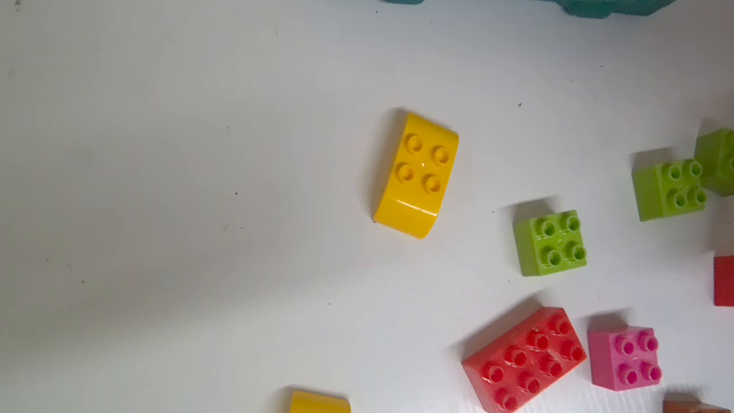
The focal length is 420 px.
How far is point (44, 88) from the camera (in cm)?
20.8
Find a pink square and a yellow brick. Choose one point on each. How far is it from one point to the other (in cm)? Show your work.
Pink square: at (622, 352), depth ≈ 24.2 cm
Yellow brick: at (428, 147), depth ≈ 22.8 cm
Offset in the image plane ≈ 15.7 cm
Depth offset = 24.2 − 22.8 = 1.4 cm
Straight-line distance = √(offset in the image plane² + depth offset²) = √(15.7² + 1.4²) = 15.8 cm
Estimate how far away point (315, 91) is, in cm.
23.6
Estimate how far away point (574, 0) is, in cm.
25.3
